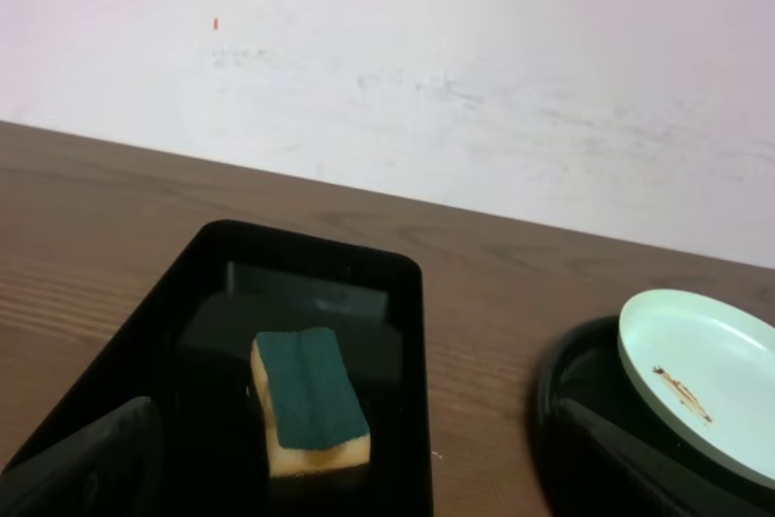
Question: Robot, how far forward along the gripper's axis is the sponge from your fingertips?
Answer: 4.7 inches.

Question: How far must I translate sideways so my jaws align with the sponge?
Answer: Left: 0.8 inches.

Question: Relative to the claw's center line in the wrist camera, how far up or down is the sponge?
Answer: Down: 4.9 inches.

